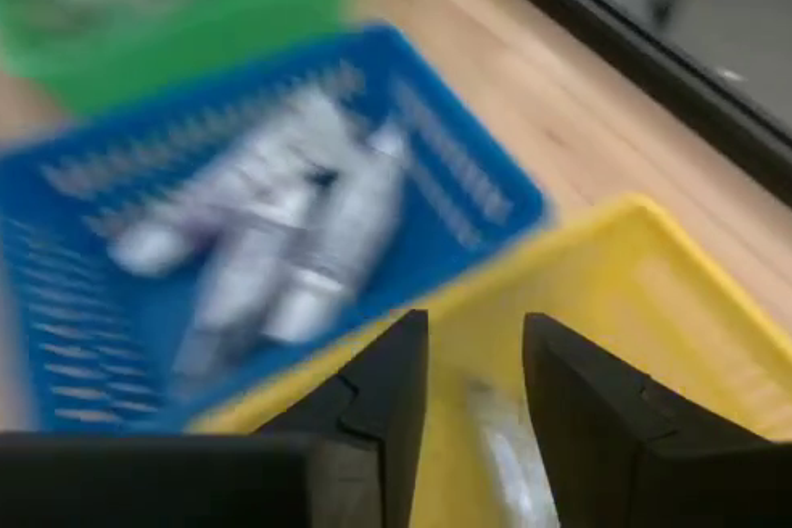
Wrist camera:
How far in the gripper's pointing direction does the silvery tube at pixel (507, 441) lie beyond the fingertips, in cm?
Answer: 3.6cm.
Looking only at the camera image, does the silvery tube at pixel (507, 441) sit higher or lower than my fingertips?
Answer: Lower.
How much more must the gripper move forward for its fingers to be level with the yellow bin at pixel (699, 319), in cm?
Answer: 4.9cm.
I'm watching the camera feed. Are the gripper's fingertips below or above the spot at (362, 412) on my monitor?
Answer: Above.
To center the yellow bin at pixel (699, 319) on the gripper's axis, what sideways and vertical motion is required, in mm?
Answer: 72mm to the right, 25mm down.
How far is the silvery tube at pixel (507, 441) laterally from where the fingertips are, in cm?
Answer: 1.2cm to the right.
